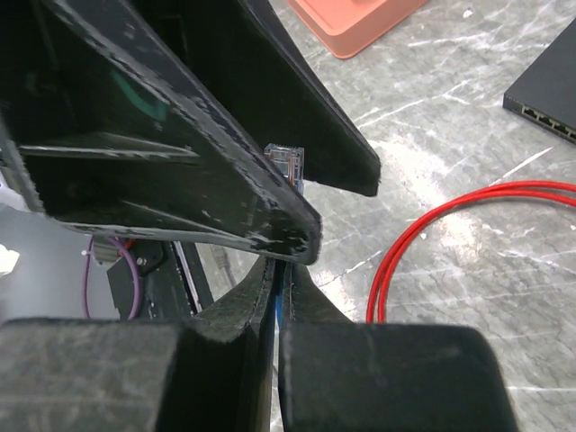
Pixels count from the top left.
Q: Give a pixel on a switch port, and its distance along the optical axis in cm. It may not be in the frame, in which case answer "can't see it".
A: 540,114, 31 cm
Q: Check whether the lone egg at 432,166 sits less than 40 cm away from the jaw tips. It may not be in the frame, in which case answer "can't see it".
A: can't see it
